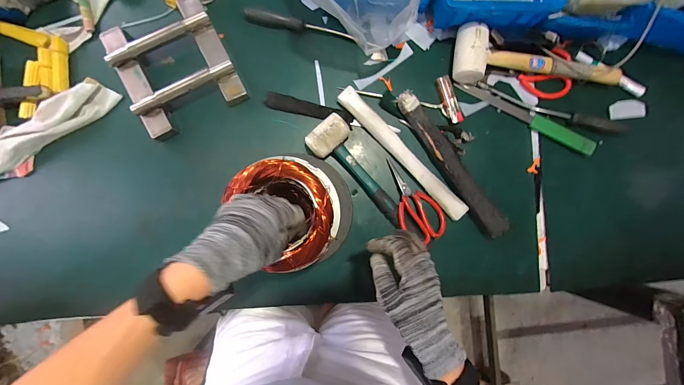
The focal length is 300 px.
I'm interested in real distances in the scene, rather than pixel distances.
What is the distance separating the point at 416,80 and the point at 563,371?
4.578 ft

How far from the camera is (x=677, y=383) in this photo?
478 millimetres

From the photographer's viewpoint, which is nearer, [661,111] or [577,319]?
[661,111]

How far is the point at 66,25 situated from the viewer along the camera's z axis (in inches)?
20.48

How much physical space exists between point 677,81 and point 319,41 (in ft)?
2.15

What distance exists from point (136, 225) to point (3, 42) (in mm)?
381

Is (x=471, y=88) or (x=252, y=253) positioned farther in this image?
(x=471, y=88)

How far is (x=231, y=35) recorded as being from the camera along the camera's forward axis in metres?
0.54

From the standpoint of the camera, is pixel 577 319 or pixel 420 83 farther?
pixel 577 319

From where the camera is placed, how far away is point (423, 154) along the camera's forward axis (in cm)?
53.3

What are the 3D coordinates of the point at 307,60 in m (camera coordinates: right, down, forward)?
(-0.062, -0.238, 0.544)

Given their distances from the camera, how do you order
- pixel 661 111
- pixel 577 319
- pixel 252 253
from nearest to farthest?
pixel 252 253
pixel 661 111
pixel 577 319

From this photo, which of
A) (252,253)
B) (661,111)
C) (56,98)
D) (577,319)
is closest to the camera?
(252,253)

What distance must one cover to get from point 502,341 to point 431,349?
1.28 m

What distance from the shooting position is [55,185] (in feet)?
1.71

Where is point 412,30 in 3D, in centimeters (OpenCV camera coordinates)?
(12.7, -29.3, 54.4)

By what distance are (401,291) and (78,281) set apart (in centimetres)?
58.4

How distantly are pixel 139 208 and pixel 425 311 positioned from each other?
529 millimetres

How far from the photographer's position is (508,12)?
18.90 inches

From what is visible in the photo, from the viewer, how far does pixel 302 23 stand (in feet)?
1.74

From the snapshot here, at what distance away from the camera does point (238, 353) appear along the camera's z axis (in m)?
0.46

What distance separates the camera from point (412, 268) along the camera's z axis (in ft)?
1.10

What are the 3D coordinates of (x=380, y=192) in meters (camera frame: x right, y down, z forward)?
(0.065, 0.000, 0.517)
